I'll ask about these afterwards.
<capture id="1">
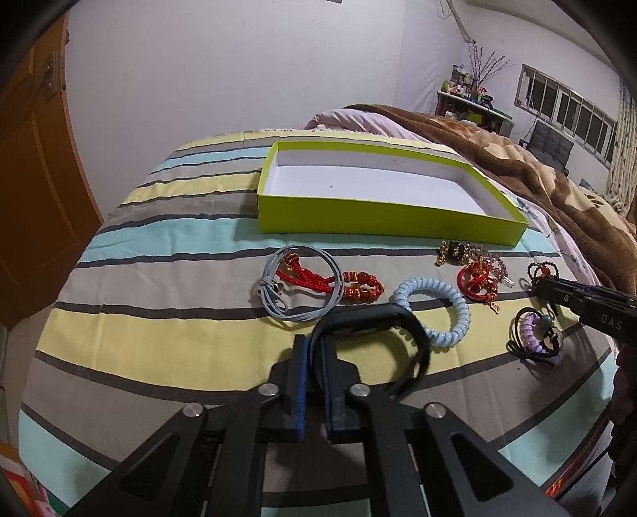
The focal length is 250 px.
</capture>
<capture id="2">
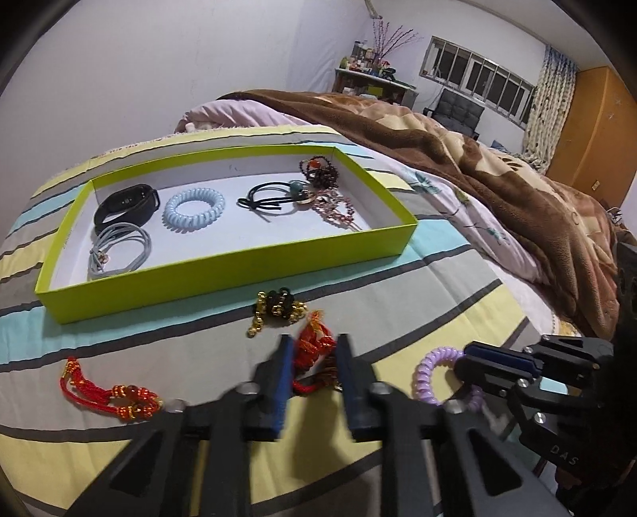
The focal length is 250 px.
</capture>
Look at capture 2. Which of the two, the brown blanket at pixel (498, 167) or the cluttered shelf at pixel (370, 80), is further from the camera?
It's the cluttered shelf.
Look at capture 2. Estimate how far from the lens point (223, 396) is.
Around 0.071 m.
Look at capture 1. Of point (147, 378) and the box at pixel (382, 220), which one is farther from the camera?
That's the box at pixel (382, 220).
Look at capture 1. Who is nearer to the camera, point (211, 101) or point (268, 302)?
Going with point (268, 302).
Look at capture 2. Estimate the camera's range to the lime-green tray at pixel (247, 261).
0.130 m, roughly.
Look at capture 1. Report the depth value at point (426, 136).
I'd estimate 0.574 m.
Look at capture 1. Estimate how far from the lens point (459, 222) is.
Around 0.186 m.
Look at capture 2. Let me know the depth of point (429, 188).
It's about 0.432 m away.
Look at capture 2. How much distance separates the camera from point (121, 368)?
I'd estimate 0.096 m.
